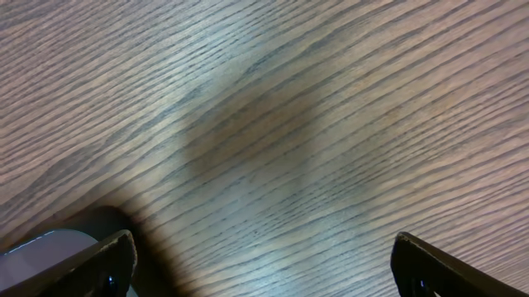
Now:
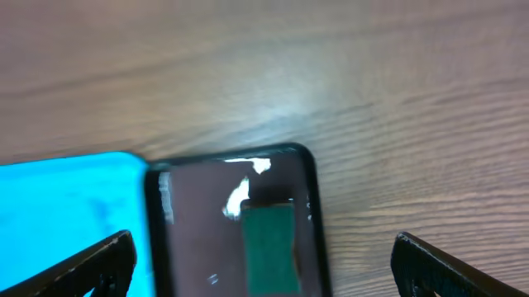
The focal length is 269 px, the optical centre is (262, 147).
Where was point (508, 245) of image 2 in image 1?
[451, 233]
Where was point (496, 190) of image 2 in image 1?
[426, 166]
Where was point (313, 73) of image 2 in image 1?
[79, 67]
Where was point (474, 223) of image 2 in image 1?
[402, 220]
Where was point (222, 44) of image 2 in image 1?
out of view
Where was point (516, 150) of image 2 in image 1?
[447, 98]
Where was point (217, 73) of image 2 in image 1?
out of view
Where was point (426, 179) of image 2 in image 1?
[322, 183]
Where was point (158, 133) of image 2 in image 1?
out of view
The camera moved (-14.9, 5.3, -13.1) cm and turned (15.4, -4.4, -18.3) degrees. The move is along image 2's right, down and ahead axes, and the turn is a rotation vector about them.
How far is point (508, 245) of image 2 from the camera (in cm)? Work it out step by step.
Match in image 1: (451, 233)
Lens distortion: small
Without the rotation = (451, 233) rotated by (-15.4, 4.4, 18.3) degrees = (462, 408)
Shift in y = 408 - 245 = 163 px
Pixels from centre = 408 - 147 = 261 px
Depth = (focal length * move down - pixels from centre * move ahead) / shift = (269 * 5.3 - 261 * (-13.1)) / 163 = (1425.7 - (-3419.1)) / 163 = 4844.8 / 163 = 29.7 cm
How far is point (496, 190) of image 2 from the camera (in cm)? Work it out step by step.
Match in image 1: (426, 166)
Lens distortion: small
Without the rotation = (426, 166) rotated by (-15.4, 4.4, 18.3) degrees = (443, 307)
Shift in y = 307 - 190 = 117 px
Pixels from centre = 307 - 147 = 160 px
Depth = (focal length * move down - pixels from centre * move ahead) / shift = (269 * 5.3 - 160 * (-13.1)) / 117 = (1425.7 - (-2096)) / 117 = 3521.7 / 117 = 30.1 cm
